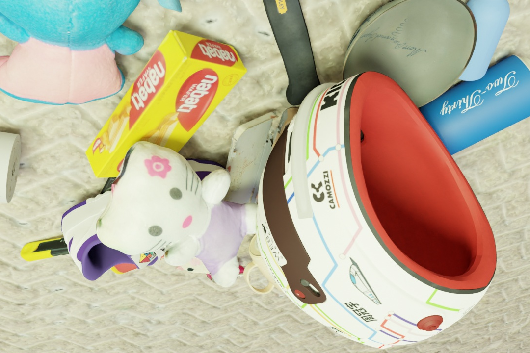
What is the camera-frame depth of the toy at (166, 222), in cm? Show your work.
Opposite edges: (114, 182), (254, 233)
Actual size across the line of sight ≈ 18.0 cm
Size in pixels = sqrt((254 - 114)^2 + (233 - 182)^2) = 149 px
Focal length ≈ 450 px
Distance from the camera = focal length * actual size / size in pixels = 450 * 18.0 / 149 = 54.4 cm
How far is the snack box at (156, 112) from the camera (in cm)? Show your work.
Opposite edges: (215, 41), (105, 177)
Actual size across the line of sight ≈ 20.0 cm
Size in pixels = sqrt((215 - 105)^2 + (177 - 41)^2) = 175 px
Distance from the camera = focal length * actual size / size in pixels = 450 * 20.0 / 175 = 51.4 cm
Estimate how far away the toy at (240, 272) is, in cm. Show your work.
Opposite edges: (207, 277), (245, 267)
Actual size across the line of sight ≈ 7.1 cm
Size in pixels = sqrt((245 - 207)^2 + (277 - 267)^2) = 39 px
Distance from the camera = focal length * actual size / size in pixels = 450 * 7.1 / 39 = 81.9 cm
